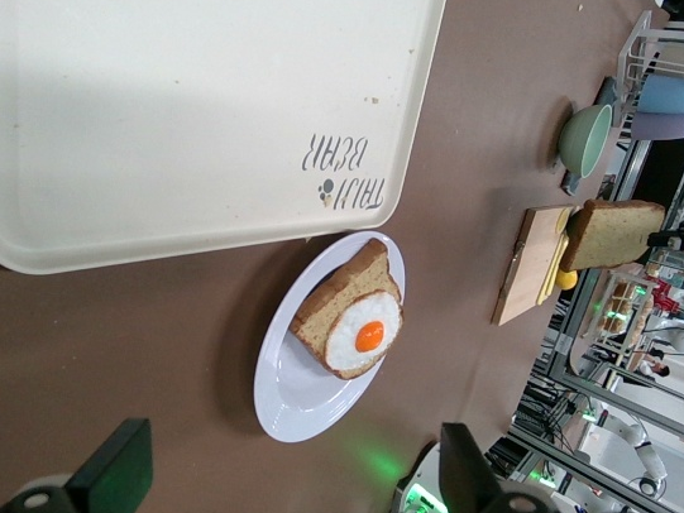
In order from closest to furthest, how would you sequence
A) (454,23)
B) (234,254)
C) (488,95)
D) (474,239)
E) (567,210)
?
(234,254) < (454,23) < (488,95) < (474,239) < (567,210)

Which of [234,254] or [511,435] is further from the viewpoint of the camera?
[511,435]

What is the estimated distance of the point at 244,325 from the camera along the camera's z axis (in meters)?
0.41

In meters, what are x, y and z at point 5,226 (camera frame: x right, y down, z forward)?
(-0.169, -0.015, 0.239)

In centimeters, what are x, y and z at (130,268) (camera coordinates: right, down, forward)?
(-13.4, 0.8, 30.6)

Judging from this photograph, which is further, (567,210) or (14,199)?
(567,210)

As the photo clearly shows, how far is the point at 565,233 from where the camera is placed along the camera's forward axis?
1125 millimetres

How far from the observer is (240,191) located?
1.164ft

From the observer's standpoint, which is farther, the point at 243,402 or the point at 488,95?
the point at 488,95

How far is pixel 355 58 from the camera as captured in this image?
40.4cm

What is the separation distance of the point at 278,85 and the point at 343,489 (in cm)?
56.1

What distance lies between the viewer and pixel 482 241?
0.78m

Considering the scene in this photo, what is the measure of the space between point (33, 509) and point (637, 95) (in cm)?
130.8

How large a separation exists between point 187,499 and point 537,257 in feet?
2.74

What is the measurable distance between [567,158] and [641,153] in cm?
110.7

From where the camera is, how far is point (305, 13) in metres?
0.35

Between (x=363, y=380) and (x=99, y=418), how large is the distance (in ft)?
0.96

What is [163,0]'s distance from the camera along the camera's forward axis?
0.27m

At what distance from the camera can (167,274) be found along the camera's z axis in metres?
0.33

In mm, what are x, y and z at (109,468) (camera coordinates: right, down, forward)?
(-58, 53, 119)

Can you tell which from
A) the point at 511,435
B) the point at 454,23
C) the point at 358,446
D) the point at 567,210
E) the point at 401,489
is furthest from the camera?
the point at 511,435

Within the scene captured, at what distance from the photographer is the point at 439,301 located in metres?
0.72

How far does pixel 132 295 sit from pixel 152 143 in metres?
0.10
